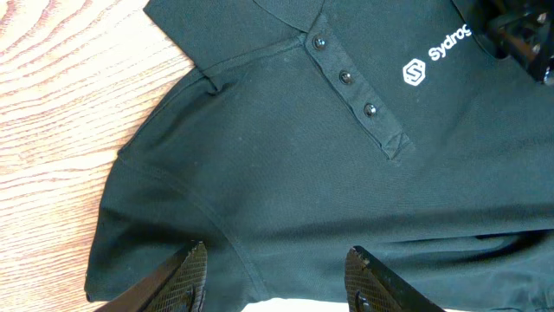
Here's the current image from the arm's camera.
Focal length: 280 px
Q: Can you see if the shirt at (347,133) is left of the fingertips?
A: No.
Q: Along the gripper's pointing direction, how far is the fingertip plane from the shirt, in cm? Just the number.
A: 18.0
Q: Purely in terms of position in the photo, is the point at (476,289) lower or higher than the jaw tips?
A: Lower.
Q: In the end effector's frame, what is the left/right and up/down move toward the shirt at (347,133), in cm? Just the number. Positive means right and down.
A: 6.6, 2.6
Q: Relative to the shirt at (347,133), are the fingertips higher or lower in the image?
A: Lower.
